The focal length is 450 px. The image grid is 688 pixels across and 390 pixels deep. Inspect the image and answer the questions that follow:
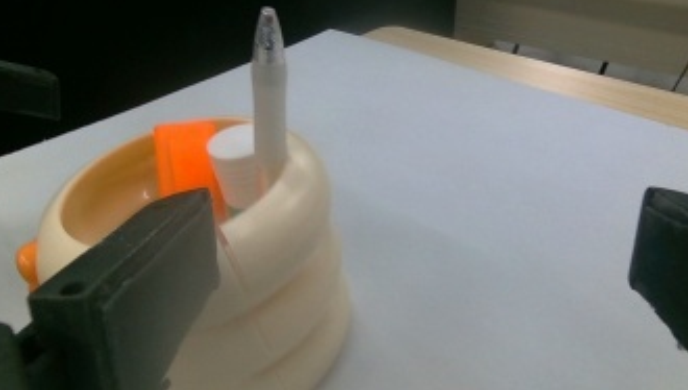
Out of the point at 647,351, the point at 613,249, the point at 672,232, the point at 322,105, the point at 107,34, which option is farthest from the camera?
the point at 107,34

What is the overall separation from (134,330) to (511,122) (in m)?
0.331

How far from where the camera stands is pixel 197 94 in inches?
18.34

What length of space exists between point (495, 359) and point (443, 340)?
24 millimetres

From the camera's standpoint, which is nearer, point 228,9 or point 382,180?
point 382,180

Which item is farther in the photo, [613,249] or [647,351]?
[613,249]

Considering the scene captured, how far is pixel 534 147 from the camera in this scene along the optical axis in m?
0.317

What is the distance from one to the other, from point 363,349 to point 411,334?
23 millimetres

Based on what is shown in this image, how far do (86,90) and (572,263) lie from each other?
0.898m

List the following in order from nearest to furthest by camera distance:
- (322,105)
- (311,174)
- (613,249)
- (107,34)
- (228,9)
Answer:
1. (311,174)
2. (613,249)
3. (322,105)
4. (107,34)
5. (228,9)

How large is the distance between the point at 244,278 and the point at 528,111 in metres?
0.294

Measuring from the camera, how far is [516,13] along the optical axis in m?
1.481

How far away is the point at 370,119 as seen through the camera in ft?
1.246

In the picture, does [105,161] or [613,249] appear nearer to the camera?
[105,161]

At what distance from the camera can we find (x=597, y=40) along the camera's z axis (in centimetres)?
131.6

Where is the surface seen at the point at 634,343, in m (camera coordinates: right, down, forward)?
(0.130, 0.066, 0.193)

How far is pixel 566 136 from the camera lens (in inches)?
12.59

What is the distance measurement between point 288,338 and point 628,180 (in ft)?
0.774

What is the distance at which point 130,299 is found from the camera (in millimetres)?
65

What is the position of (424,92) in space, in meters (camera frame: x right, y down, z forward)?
(0.074, -0.093, 0.404)

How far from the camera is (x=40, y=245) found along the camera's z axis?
151 millimetres

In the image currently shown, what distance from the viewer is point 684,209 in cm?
7.5

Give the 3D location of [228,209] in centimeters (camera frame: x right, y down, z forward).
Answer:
(-4.6, 0.6, 19.0)
